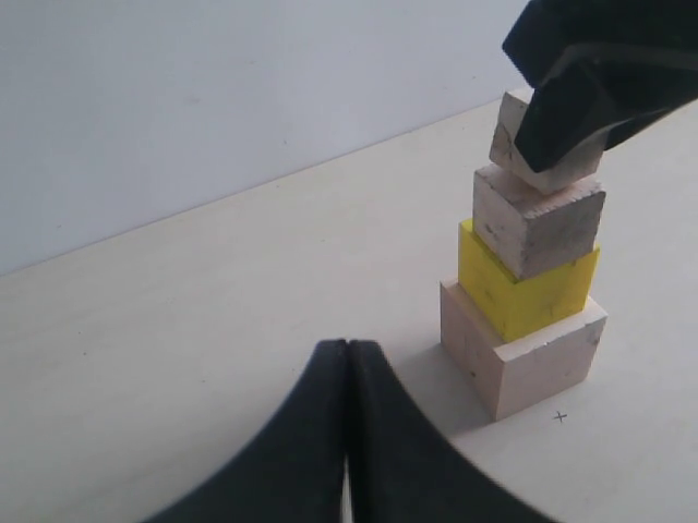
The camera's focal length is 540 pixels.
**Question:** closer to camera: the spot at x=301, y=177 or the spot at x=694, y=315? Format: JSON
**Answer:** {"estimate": "spot at x=694, y=315"}

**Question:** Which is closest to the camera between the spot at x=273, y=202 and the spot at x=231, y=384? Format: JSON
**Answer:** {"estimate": "spot at x=231, y=384"}

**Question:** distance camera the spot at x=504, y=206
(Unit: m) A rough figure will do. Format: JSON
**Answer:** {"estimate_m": 0.29}

